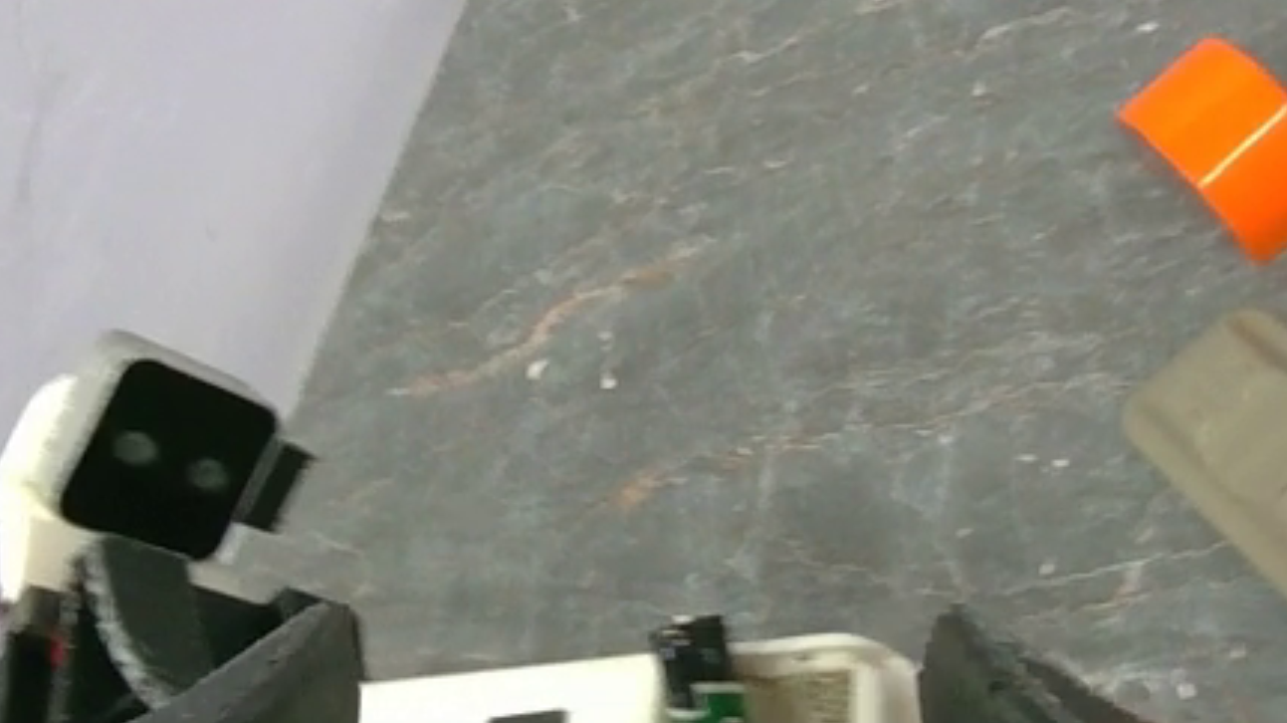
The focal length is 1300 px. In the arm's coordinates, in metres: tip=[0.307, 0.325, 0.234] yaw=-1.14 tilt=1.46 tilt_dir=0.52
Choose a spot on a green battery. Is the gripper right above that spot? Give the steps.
Green battery: pixel (709, 697)
Spot straight below the gripper: (728, 676)
Offset right in the image ≈ -0.002 m
Offset up in the image ≈ -0.002 m
Image right, in the arm's axes = (cos(yaw), sin(yaw)) = (cos(-1.14), sin(-1.14)) = (0.418, -0.909)
Image up, in the arm's axes = (-sin(yaw), cos(yaw)) = (0.909, 0.418)
Move = offset right × image right + offset up × image up = -0.002 × (0.418, -0.909) + (-0.002) × (0.909, 0.418) = (-0.003, 0.001) m
Goal = tip + move = (0.307, 0.325) + (-0.003, 0.001) = (0.304, 0.326) m
Length of the move = √((-0.003)² + 0.001²) = 0.003 m
Lined up (within 0.02 m)? 0.003 < 0.02, so yes
